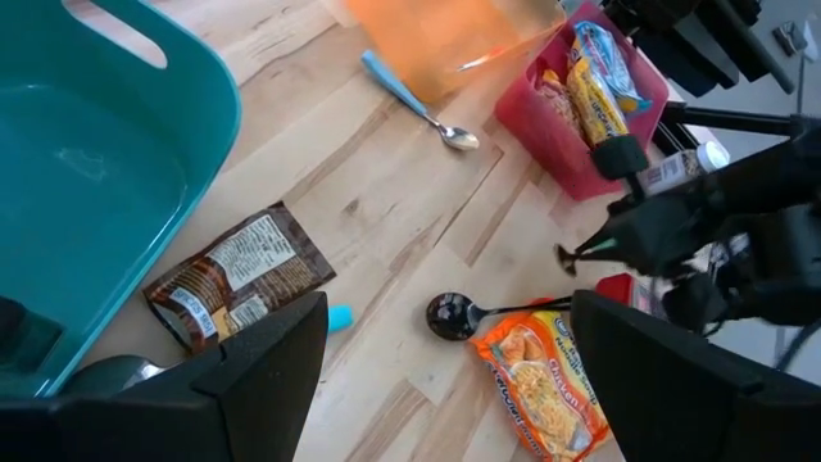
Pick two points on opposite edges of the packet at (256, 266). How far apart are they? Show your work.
Physical size ≈ 12.2 cm
Opposite edges: (162, 321), (308, 237)
Size in the image = sqrt((308 - 162)^2 + (321 - 237)^2) = 168 px
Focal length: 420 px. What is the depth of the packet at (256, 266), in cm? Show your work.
Depth = focal length * physical size / size in the image = 420 * 12.2 / 168 = 30.5 cm
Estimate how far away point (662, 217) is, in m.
0.33
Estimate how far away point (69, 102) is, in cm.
29.1
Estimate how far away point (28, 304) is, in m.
0.25
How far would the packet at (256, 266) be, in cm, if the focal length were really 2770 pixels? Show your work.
Depth = focal length * physical size / size in the image = 2770 * 12.2 / 168 = 201.2 cm
